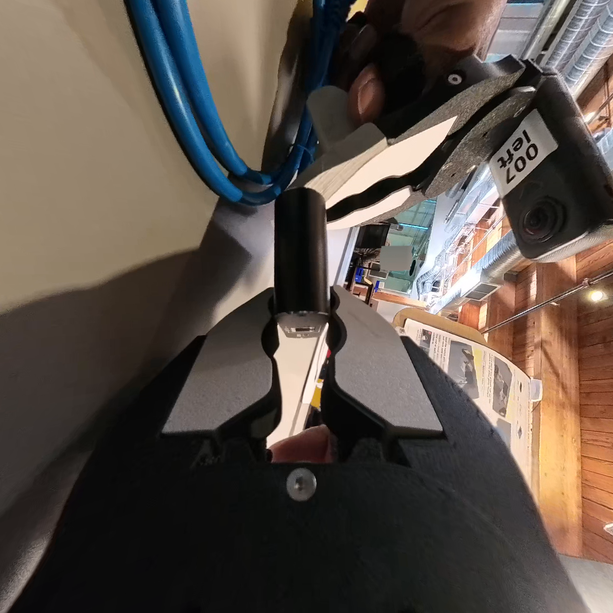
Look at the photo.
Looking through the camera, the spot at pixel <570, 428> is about 108.5 inches away.
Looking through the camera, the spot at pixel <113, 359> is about 2.9 inches away.
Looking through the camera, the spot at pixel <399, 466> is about 2.1 inches away.
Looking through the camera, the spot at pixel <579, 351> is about 116.8 inches away.
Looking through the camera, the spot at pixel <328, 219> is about 5.9 inches away.
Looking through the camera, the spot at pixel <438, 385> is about 2.9 inches away.
